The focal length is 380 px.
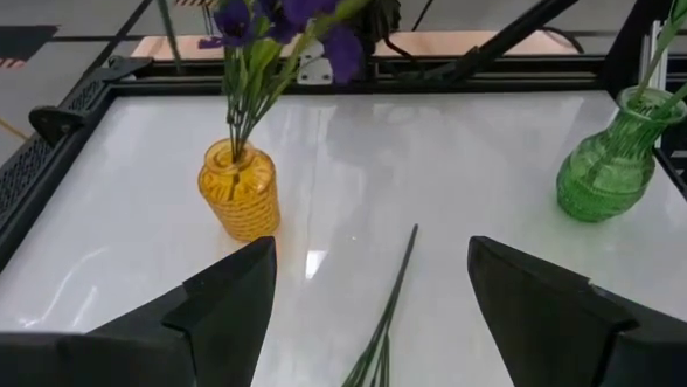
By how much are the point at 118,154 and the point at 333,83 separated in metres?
0.30

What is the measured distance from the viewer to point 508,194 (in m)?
0.43

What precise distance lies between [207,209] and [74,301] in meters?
0.15

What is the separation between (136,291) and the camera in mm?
364

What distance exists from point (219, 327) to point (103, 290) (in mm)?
373

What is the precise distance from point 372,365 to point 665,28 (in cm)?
33.0

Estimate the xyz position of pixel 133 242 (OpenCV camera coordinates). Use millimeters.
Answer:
(-225, 53, 400)

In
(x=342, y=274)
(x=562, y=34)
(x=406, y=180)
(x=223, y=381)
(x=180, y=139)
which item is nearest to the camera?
(x=223, y=381)

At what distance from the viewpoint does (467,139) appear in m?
0.48

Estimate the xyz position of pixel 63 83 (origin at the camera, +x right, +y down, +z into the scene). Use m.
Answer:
(-1.628, -0.639, 2.157)

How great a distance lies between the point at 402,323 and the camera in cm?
33.9

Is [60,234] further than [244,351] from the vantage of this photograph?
Yes

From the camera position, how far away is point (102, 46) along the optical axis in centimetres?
241.0

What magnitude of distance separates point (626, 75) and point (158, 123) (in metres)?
0.64

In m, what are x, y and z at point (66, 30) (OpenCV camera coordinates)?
(-1.905, -1.115, 2.545)

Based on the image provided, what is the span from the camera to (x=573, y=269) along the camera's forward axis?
1.201ft

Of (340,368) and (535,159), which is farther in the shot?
(535,159)

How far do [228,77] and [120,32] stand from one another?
2822 millimetres

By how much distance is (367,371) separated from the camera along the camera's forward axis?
0.31 metres

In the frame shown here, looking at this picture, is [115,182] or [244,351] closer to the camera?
[244,351]

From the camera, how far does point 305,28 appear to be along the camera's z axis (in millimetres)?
239

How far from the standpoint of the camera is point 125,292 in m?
0.36

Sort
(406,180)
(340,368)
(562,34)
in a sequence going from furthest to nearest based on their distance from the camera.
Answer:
(562,34), (406,180), (340,368)
